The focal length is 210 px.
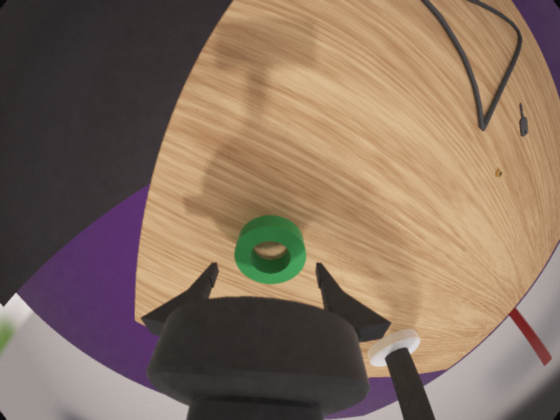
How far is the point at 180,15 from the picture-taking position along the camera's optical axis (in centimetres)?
26.1

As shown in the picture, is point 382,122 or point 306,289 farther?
point 306,289

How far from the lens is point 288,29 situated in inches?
4.38

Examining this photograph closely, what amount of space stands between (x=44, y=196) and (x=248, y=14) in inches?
13.75

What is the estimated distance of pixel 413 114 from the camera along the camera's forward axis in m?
0.135

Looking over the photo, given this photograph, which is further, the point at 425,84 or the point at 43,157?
the point at 43,157

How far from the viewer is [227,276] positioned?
0.641 feet

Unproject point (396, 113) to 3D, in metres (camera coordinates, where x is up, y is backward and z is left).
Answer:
(0.074, -0.136, -0.089)

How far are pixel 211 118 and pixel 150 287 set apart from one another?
0.196 metres

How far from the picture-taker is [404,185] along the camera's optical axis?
160 mm

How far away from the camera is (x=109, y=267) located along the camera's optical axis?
1.091 meters

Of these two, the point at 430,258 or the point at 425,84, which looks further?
the point at 430,258

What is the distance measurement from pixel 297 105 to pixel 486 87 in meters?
0.203

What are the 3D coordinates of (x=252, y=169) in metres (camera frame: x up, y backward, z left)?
(0.030, -0.154, 0.020)

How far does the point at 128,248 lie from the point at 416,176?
1.349 metres

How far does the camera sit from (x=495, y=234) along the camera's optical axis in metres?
0.188

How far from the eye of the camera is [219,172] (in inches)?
6.08

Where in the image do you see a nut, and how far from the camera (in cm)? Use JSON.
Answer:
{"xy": [499, 173], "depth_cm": 14.8}
